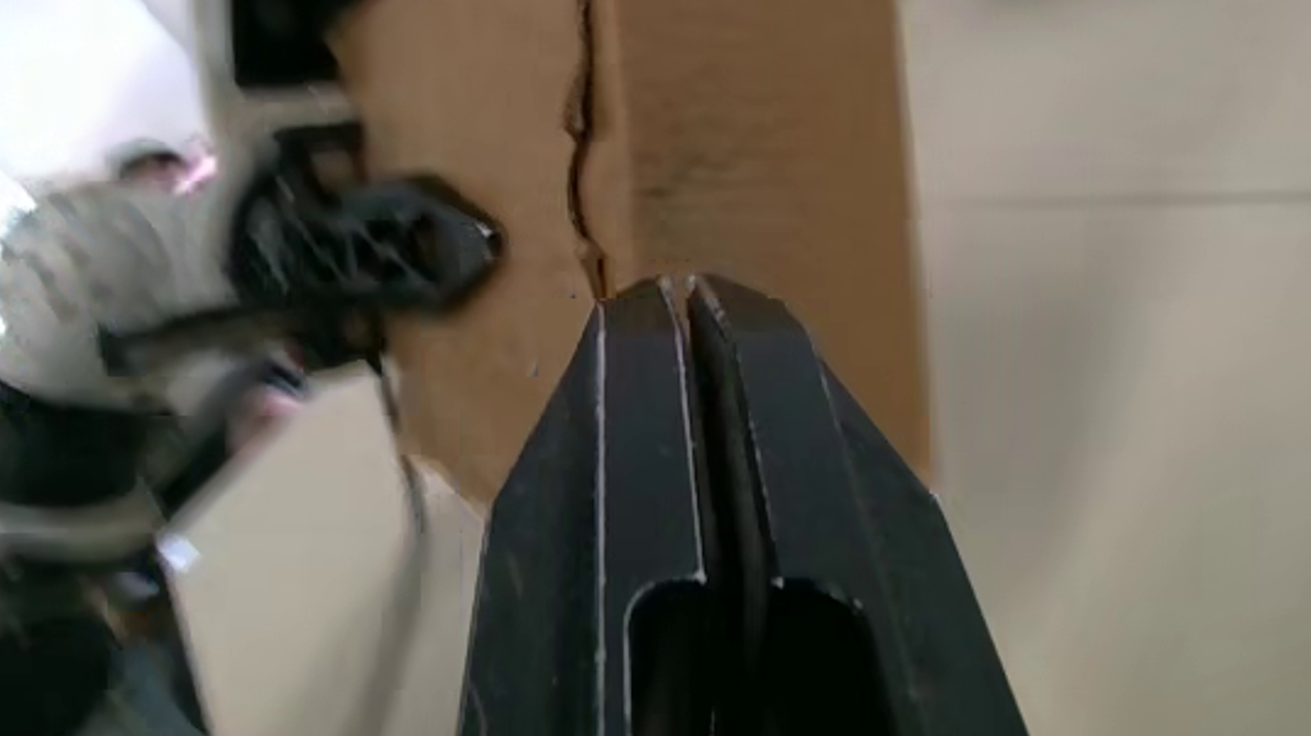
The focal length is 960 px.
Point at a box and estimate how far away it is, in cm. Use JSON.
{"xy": [646, 62], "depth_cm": 13.0}
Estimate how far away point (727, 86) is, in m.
0.138
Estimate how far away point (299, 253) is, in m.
0.213
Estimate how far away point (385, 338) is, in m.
0.227
